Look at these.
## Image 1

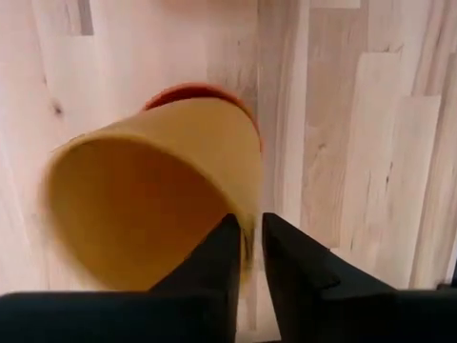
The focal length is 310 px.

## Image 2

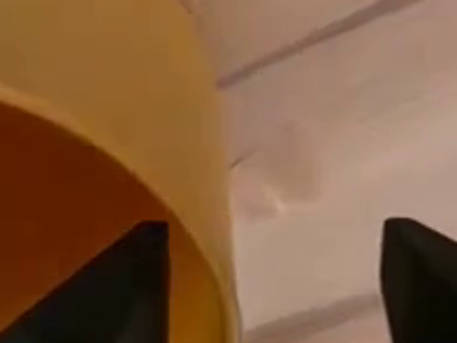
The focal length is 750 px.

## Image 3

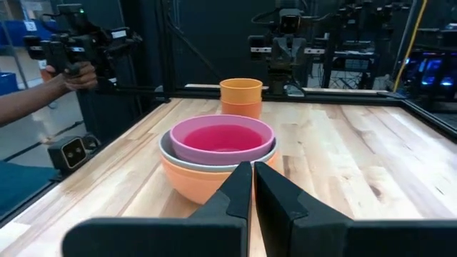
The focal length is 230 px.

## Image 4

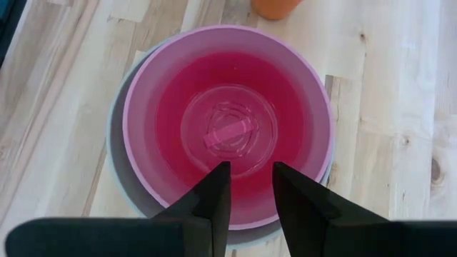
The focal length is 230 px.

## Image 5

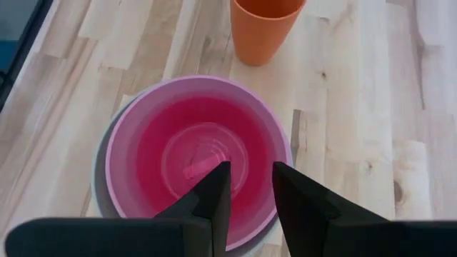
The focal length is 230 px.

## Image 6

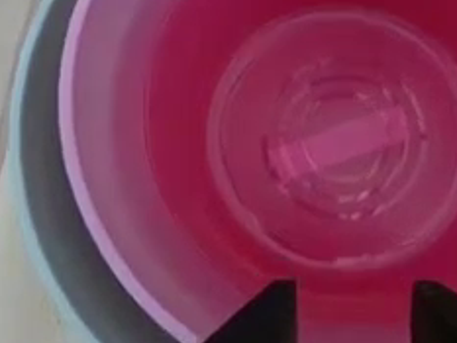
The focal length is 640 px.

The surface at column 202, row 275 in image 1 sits 6.2 cm from the camera.
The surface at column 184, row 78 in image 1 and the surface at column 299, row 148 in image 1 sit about 12.3 cm from each other.
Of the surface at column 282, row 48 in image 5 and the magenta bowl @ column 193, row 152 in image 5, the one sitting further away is the surface at column 282, row 48 in image 5.
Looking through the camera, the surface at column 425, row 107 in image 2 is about 19.0 cm away.
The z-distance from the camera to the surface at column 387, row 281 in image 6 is 20.1 cm.
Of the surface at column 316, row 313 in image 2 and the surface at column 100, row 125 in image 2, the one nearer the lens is the surface at column 100, row 125 in image 2.
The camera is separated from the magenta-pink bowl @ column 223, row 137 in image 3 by 40.5 cm.
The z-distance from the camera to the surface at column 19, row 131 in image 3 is 246.5 cm.
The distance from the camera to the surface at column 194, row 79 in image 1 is 26.6 cm.
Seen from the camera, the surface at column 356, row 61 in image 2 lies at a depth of 18.5 cm.
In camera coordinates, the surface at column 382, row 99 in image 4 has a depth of 26.7 cm.
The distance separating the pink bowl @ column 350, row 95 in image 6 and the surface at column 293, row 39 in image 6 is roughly 2.7 cm.
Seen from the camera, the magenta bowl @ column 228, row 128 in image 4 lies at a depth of 22.7 cm.
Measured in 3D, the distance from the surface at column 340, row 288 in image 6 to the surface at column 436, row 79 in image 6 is 8.1 cm.
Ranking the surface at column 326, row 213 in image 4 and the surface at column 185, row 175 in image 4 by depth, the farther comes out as the surface at column 185, row 175 in image 4.
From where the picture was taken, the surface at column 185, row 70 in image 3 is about 144.7 cm away.
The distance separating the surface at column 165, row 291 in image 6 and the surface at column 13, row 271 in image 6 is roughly 12.0 cm.
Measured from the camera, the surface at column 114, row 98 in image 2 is 9.7 cm away.
